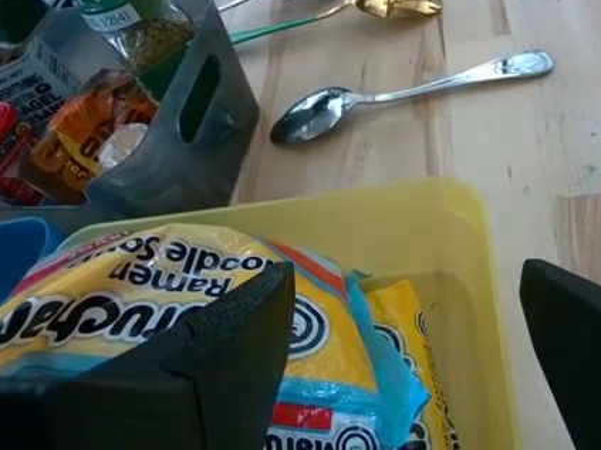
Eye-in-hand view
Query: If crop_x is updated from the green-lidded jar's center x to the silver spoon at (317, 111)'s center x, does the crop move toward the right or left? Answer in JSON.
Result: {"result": "right"}
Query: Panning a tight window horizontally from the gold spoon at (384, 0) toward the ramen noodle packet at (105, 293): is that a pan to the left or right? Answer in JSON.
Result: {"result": "left"}
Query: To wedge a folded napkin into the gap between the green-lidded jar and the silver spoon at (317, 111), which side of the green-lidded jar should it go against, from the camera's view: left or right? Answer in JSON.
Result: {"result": "right"}
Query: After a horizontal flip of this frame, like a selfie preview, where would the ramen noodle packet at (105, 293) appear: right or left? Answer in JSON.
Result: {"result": "right"}
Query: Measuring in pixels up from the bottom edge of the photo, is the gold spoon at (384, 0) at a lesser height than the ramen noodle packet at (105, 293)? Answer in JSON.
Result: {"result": "no"}
